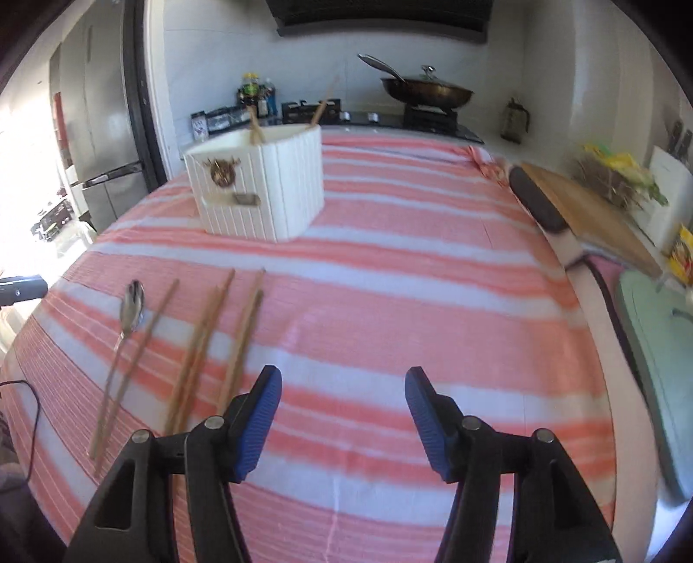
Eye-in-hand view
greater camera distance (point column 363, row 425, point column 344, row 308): Point column 344, row 308.
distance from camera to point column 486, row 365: 0.189 meters.
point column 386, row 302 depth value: 0.241 meters.
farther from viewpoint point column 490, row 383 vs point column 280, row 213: Point column 280, row 213.
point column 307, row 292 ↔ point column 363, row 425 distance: 0.135 meters.
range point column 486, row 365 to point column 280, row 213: 0.258 meters.
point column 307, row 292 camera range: 0.252 meters.
